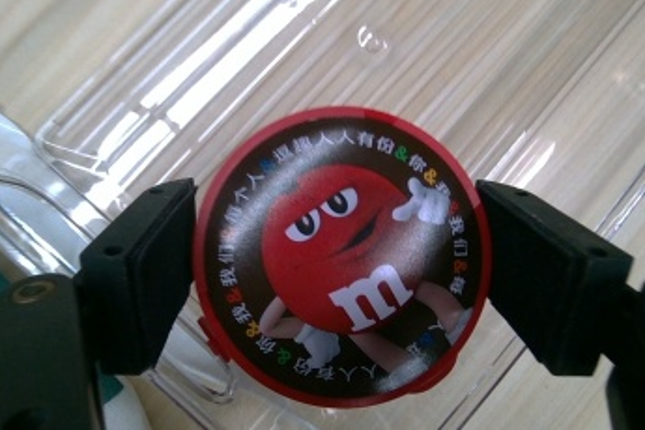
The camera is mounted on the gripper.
the round red candy tin est. width: 5 cm
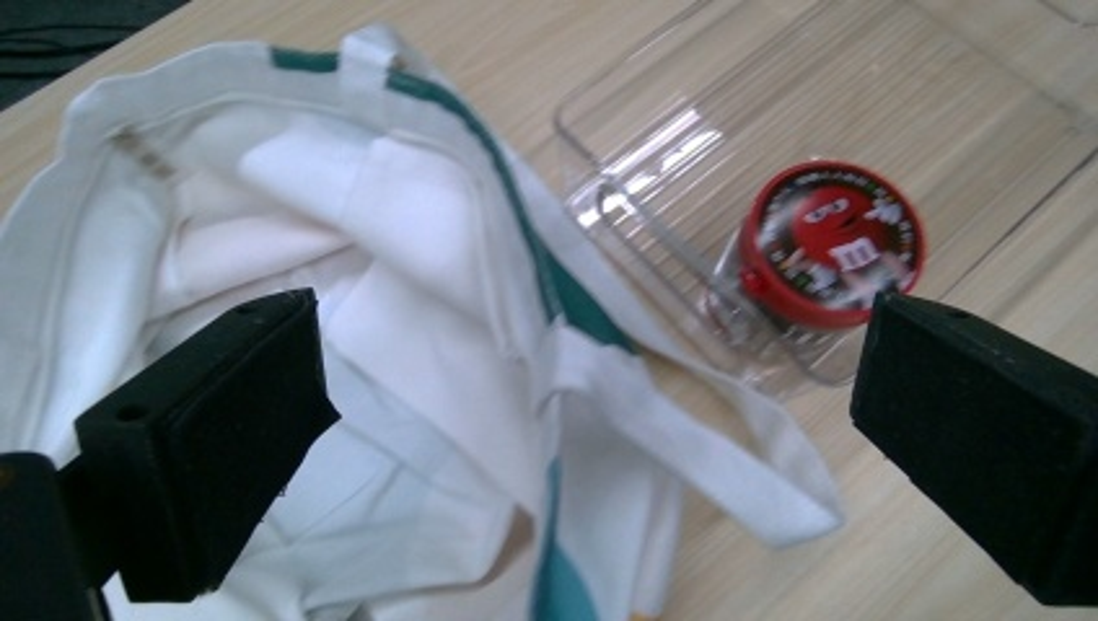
the round red-lidded candy tin est. width: 6 cm
